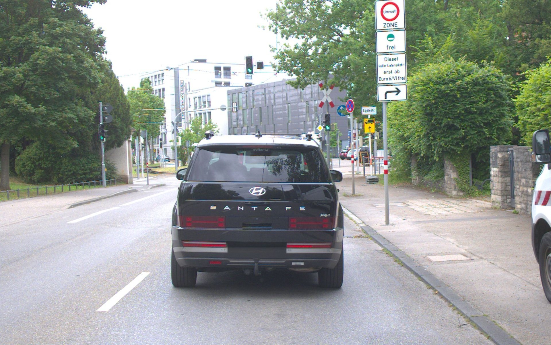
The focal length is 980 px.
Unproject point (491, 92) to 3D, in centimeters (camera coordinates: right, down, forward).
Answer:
(605, -211, 2732)

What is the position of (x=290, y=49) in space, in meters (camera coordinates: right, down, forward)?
(0.81, -5.55, 45.97)

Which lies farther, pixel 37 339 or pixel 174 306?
pixel 174 306

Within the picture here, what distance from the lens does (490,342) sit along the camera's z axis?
802cm

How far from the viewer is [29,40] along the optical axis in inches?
1575

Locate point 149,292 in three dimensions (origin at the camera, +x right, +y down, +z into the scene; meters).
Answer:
(-1.35, 1.33, 10.70)

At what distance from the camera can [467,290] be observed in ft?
34.8

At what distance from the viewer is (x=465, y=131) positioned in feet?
90.3

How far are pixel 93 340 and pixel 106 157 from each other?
47.4m

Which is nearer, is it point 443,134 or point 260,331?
point 260,331

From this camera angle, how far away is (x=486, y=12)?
4043cm

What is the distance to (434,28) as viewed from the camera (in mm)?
37486

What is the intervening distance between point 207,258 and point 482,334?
9.39 feet

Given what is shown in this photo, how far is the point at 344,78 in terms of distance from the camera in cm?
4281

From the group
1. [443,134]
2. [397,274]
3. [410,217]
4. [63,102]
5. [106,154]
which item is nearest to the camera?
[397,274]

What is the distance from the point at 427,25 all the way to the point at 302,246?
29.9 m

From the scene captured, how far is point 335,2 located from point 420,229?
28.2 metres

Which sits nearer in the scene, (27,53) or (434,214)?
(434,214)

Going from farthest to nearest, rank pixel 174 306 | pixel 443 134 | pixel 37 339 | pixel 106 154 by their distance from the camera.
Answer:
pixel 106 154, pixel 443 134, pixel 174 306, pixel 37 339

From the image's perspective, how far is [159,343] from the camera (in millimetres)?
7947

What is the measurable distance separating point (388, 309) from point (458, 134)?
1846 centimetres

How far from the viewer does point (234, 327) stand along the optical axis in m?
8.67

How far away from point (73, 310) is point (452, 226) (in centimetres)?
1058
